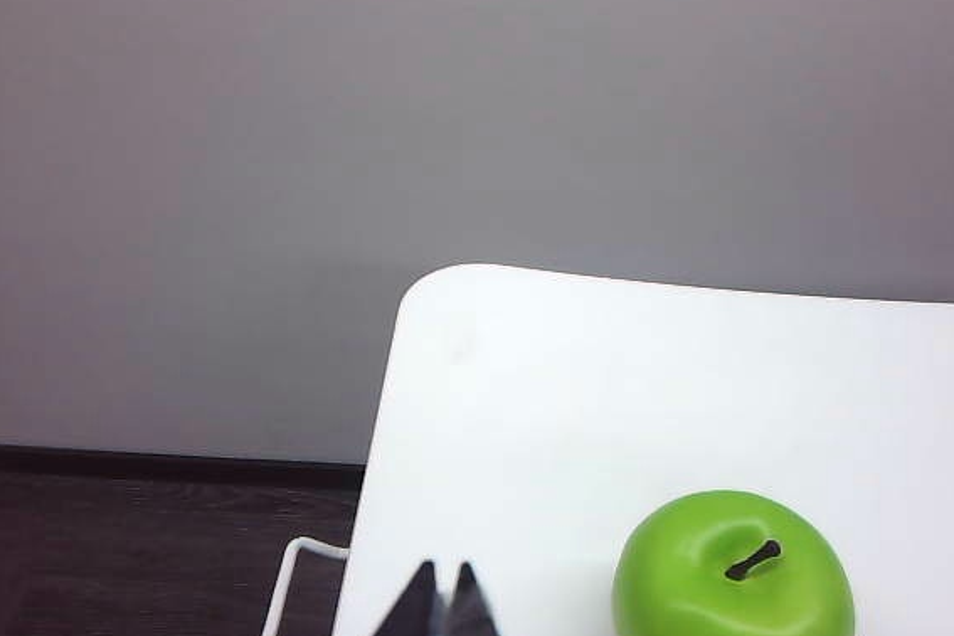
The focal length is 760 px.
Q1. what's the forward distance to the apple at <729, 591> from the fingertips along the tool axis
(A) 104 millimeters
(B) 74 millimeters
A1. (A)

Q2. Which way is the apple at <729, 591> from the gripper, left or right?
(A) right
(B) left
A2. (A)

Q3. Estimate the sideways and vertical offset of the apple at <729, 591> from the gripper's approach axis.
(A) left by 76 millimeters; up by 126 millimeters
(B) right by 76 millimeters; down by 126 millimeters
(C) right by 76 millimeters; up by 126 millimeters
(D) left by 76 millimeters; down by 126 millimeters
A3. (B)

